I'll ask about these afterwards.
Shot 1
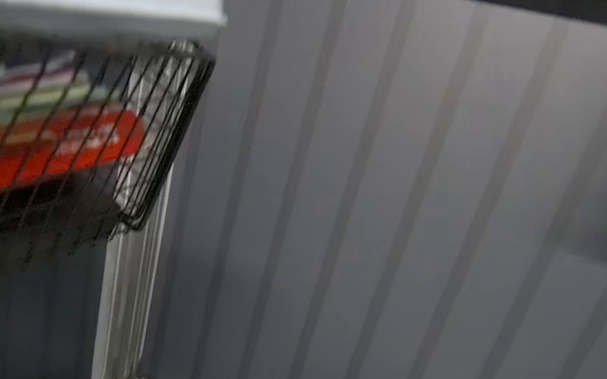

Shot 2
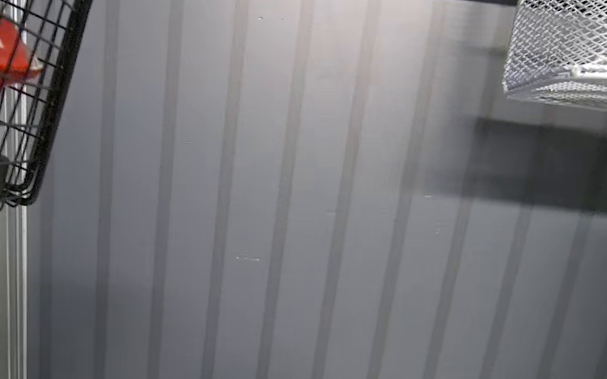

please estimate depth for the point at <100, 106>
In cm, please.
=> 41.2
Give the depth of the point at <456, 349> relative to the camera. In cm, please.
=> 47.2
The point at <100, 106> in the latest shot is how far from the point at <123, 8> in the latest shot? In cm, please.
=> 7.9
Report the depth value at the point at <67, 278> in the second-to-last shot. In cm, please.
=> 41.3
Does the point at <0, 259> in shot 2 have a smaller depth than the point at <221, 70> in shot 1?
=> yes
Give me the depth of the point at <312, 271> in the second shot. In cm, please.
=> 44.8
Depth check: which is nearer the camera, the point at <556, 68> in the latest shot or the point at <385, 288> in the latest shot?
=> point at <556, 68> in the latest shot
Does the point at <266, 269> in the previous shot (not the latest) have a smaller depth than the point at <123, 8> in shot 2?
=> no
